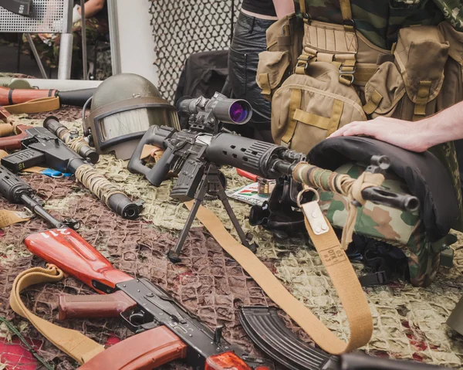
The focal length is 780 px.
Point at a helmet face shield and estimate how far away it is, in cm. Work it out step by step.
Location: (128, 123)
Edge pixels: (92, 137), (174, 107)
Span in pixels = √((174 - 92)² + (137 - 107)²) = 87 px
Physical span ≈ 24.3 cm
Distance from the camera = focal length × physical span / span in pixels = 780 × 24.3 / 87 = 217.9 cm
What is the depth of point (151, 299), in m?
1.376
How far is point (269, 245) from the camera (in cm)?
166.0
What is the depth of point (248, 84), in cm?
221.9
